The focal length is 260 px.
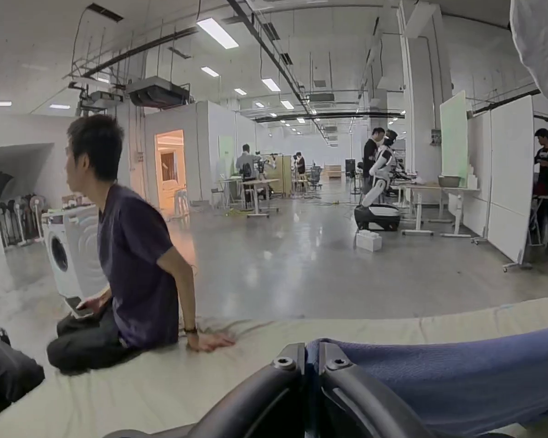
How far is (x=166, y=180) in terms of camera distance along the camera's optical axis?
7041 millimetres

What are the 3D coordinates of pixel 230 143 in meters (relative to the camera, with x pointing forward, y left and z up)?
(7.177, 1.248, 2.141)

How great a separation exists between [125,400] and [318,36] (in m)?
7.347

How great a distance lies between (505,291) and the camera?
5.068 feet

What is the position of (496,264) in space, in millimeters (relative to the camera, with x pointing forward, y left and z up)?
(2058, -2359, -467)

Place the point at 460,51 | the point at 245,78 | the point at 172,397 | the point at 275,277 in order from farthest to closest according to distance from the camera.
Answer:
the point at 245,78
the point at 460,51
the point at 275,277
the point at 172,397

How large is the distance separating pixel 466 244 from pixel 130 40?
294.23 inches

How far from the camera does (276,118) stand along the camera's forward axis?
6.758 metres

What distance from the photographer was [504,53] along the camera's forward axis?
391.5 centimetres

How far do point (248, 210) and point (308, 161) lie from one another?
2.203m

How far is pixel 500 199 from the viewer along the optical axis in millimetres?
2242

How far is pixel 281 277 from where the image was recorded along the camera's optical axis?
8.182ft

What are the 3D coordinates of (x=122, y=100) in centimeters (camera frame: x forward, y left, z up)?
(605.8, 425.0, 325.2)

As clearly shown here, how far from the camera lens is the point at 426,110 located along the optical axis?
4.589 metres

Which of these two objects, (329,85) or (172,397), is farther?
(329,85)

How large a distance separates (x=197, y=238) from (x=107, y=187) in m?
3.575

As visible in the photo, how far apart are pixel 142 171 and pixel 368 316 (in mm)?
7169

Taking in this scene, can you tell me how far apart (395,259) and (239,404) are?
2.884m

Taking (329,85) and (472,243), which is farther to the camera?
(329,85)

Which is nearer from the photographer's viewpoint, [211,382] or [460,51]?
[211,382]

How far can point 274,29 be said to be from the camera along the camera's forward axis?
5.480 m

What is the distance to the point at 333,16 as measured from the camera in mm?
4819

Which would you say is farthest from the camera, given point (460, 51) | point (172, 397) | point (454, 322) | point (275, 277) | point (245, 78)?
point (245, 78)
